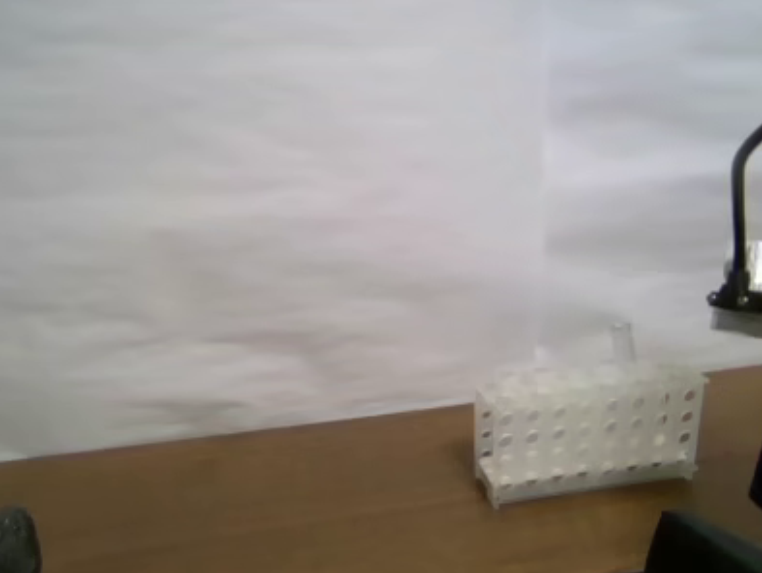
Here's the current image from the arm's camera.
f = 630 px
<question>Teleop here, how wide is the perforated white block seen at (x=594, y=428) so I can set the jaws in metres? Reply in plain English.</question>
<answer>The perforated white block seen at (x=594, y=428): about 0.099 m.</answer>
<question>What is the length of the perforated white block seen at (x=594, y=428) at its widest or tallest, whichever is longer in metres? Reply in plain English.</question>
<answer>It's 0.188 m long.</answer>
<question>What's the camera depth reading for the perforated white block seen at (x=594, y=428) in metres? Reply in plain English.</question>
<answer>It's about 0.509 m away.</answer>
